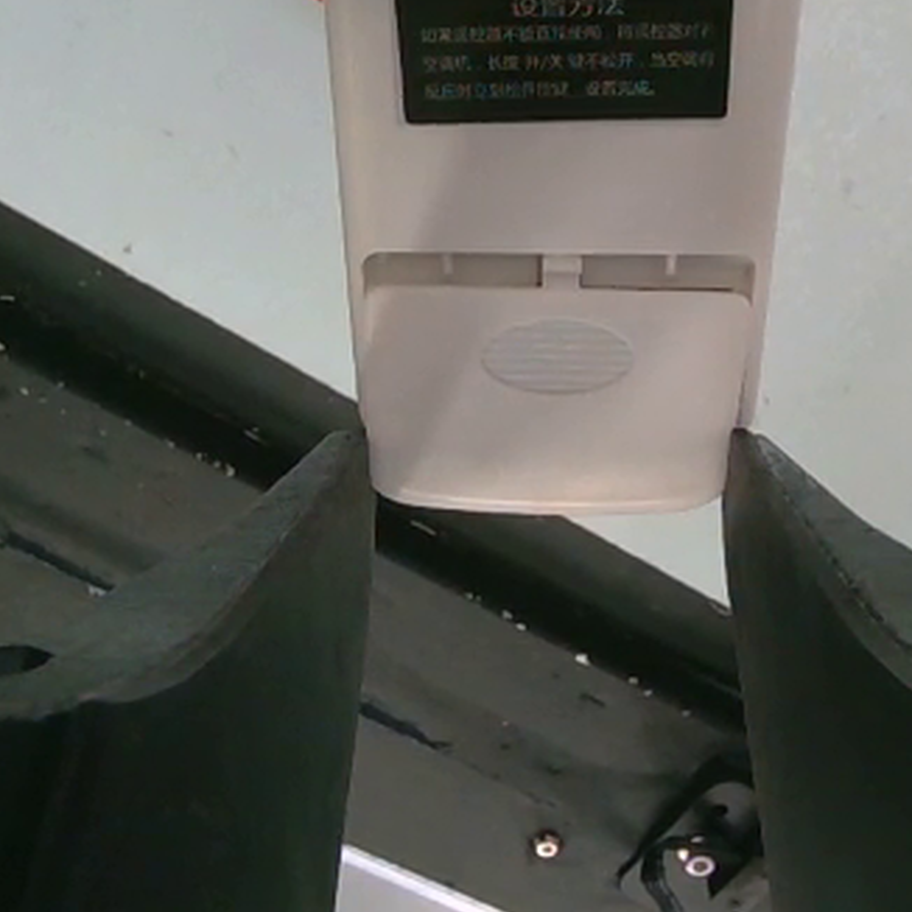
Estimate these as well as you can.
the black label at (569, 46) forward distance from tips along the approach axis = 0.9in
